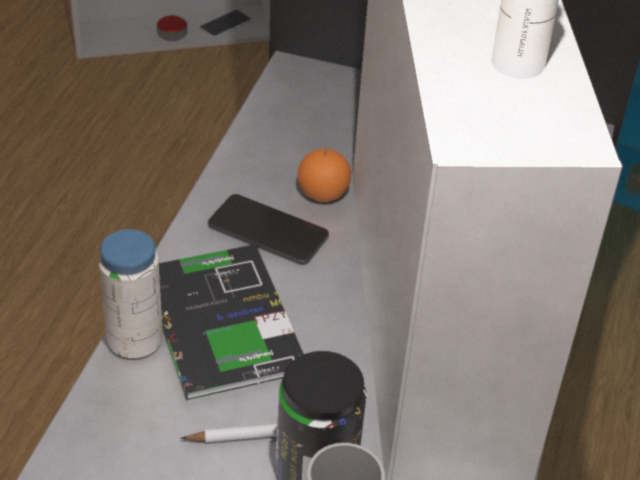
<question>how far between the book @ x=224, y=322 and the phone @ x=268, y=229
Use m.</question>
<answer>0.18</answer>
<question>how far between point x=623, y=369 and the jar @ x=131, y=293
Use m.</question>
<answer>1.55</answer>
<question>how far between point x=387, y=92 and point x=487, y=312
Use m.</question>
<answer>0.30</answer>
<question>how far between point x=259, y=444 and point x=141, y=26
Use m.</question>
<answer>2.31</answer>
